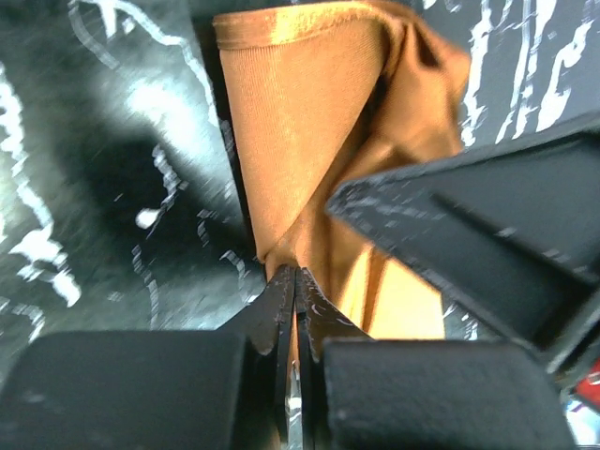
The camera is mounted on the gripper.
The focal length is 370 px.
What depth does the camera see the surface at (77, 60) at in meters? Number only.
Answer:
0.096
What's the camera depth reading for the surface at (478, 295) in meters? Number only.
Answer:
0.101
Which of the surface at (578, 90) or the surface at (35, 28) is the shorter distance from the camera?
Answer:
surface at (35, 28)
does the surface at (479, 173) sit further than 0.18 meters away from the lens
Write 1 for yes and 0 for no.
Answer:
0
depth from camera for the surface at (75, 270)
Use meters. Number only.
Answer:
0.114
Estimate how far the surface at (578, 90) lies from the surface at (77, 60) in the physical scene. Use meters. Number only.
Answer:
0.264
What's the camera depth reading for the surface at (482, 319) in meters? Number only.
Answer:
0.096
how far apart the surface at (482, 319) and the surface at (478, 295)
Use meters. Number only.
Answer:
0.008
